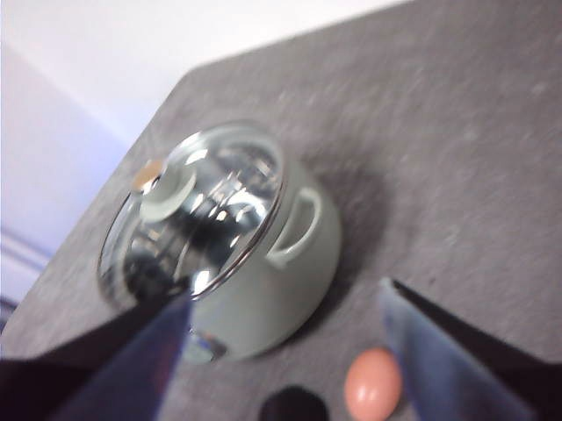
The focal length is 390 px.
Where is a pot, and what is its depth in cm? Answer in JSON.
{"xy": [262, 263], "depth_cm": 33.0}
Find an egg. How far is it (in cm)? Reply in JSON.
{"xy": [373, 384], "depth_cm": 31.9}
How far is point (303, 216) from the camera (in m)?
0.350
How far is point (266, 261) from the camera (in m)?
0.331
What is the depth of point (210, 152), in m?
0.466
